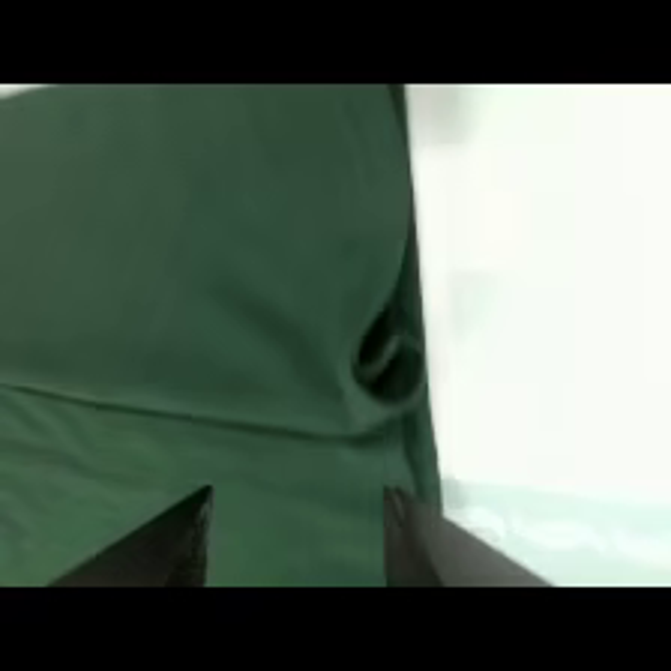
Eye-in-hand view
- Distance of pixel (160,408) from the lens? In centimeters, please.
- 34.6 centimetres
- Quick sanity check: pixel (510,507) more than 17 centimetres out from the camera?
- yes
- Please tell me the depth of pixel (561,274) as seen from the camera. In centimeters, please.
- 21.6 centimetres
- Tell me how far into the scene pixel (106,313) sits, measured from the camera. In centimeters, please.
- 33.8 centimetres
